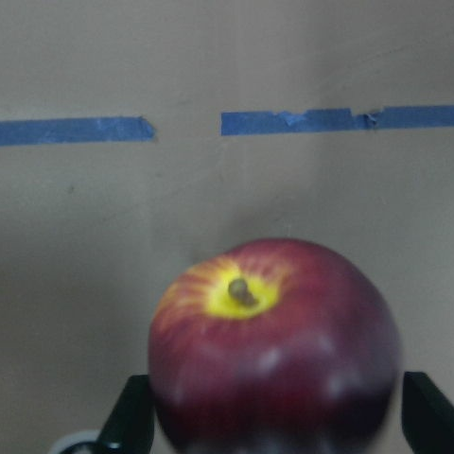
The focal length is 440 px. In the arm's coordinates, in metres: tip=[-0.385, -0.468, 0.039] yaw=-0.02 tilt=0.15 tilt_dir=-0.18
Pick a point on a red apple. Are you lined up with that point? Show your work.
Red apple: pixel (274, 345)
Where the gripper would land: (274, 386)
Gap right in the image ~ -0.001 m
Gap up in the image ~ 0.017 m
Image right, in the arm's axes = (cos(yaw), sin(yaw)) = (cos(-0.02), sin(-0.02)) = (1.000, -0.020)
Image up, in the arm's axes = (-sin(yaw), cos(yaw)) = (0.020, 1.000)
Move = gap right * image right + gap up * image up = -0.001 * (1.000, -0.020) + 0.017 * (0.020, 1.000) = (-0.001, 0.017) m
New position = tip + move = (-0.385, -0.468) + (-0.001, 0.017) = (-0.386, -0.451) m
Distance to move = sqrt((-0.001)**2 + 0.017**2) = 0.017 m
Lined up (within 0.02 m)? 0.017 < 0.02, so yes
